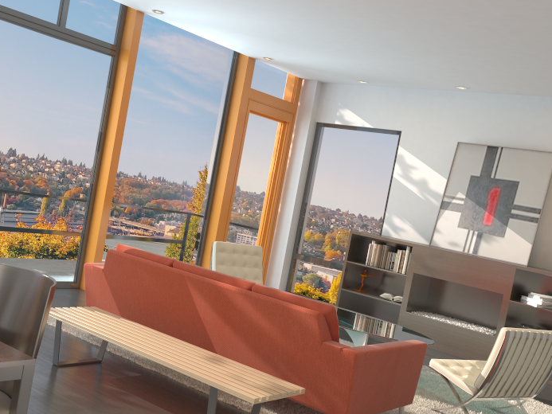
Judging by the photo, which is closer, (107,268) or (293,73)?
(107,268)

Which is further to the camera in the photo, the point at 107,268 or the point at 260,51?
the point at 260,51

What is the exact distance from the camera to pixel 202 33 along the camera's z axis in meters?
8.38

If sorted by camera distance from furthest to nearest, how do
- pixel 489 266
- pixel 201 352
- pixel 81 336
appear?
pixel 489 266 → pixel 81 336 → pixel 201 352

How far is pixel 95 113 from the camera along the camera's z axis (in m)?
7.75

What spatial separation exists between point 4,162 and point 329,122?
189 inches

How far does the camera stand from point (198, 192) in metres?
9.25

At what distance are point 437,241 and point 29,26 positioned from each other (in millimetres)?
5205

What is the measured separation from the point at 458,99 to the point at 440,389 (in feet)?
14.1

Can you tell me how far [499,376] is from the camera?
5102 millimetres

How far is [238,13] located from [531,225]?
4.04 m

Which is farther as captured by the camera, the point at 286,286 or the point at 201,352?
the point at 286,286

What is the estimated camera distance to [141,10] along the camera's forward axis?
774cm

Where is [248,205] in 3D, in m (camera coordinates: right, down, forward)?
(-0.38, -0.03, 9.97)

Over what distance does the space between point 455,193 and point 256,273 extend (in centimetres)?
269

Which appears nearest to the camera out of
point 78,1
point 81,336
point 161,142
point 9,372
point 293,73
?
point 9,372

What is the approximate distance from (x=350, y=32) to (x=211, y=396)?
168 inches

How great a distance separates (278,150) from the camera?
10.3m

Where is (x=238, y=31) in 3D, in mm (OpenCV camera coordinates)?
(-416, -1946, 7894)

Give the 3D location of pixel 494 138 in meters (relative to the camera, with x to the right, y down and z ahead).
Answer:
(2.67, -0.83, 8.74)

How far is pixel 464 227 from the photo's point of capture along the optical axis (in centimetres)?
852

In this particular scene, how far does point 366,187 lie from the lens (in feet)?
32.2

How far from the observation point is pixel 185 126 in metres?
8.88
